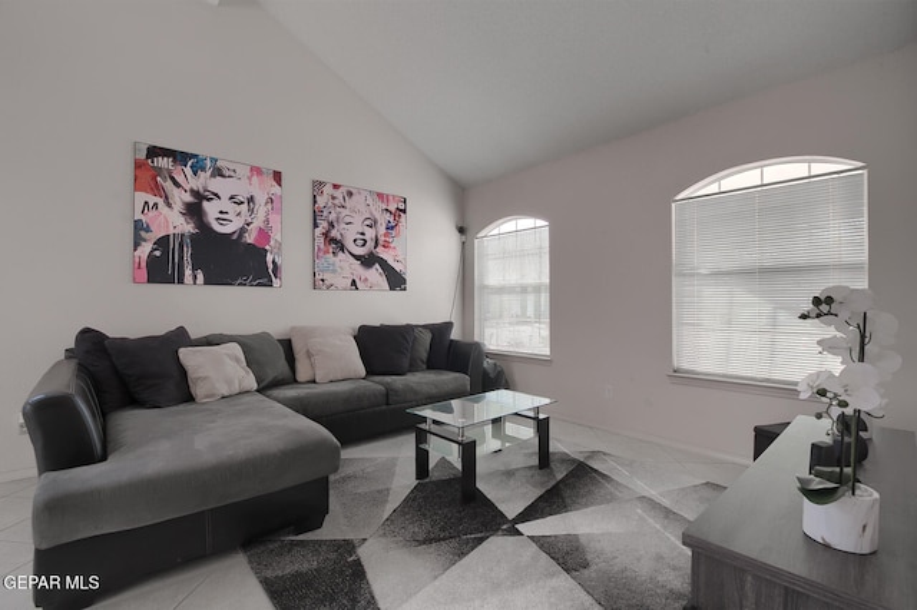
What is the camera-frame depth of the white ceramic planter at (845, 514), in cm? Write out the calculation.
Opposite edges: (801, 519), (879, 519)
Actual span across the line of sight ≈ 17.2 cm
Span in the image = 879 - 801 = 78 px
Focal length ≈ 430 px
Distance from the camera = focal length × actual span / span in the image = 430 × 17.2 / 78 = 94.8 cm
